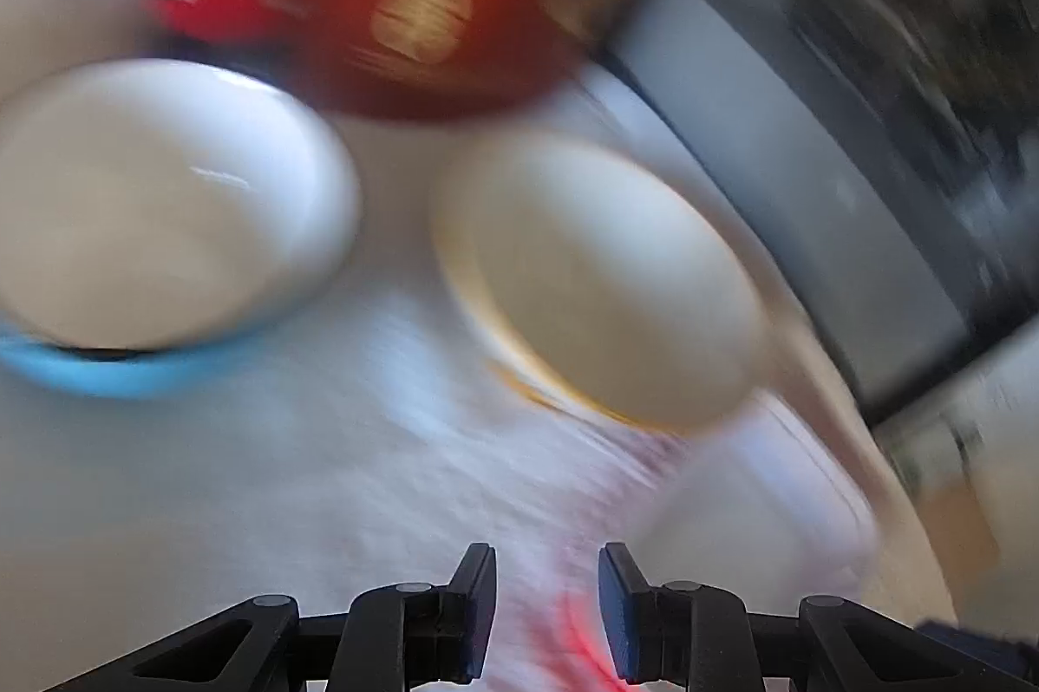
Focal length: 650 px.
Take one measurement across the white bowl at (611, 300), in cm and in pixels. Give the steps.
True size ~ 14.5 cm
Edge pixels: (481, 144), (711, 422)
Apparent size = sqrt((711 - 481)**2 + (422 - 144)**2) = 361 px
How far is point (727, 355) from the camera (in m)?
0.280
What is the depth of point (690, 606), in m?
0.100
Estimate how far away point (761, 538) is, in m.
0.302
